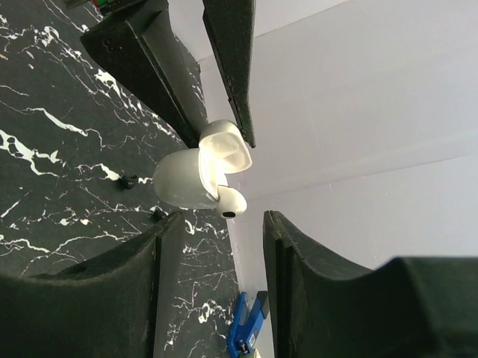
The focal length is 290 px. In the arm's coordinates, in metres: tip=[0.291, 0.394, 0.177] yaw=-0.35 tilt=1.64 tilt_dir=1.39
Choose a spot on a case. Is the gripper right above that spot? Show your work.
Case: at (183, 183)
Going straight down, the gripper lands at: (223, 214)
Gap right in the picture ≈ -0.028 m
Gap up in the picture ≈ -0.002 m
Picture right, in the arm's axes = (cos(yaw), sin(yaw)) = (cos(-0.35), sin(-0.35)) = (0.939, -0.343)
Picture up, in the arm's axes = (-sin(yaw), cos(yaw)) = (0.343, 0.939)
Move = gap right × picture right + gap up × picture up = -0.028 × (0.939, -0.343) + (-0.002) × (0.343, 0.939) = (-0.027, 0.008) m
Target = tip + move = (0.291, 0.394) + (-0.027, 0.008) = (0.264, 0.402) m
Distance to move = √((-0.027)² + 0.008²) = 0.028 m
Lined up (within 0.02 m)? 0.028 ≥ 0.02, so no
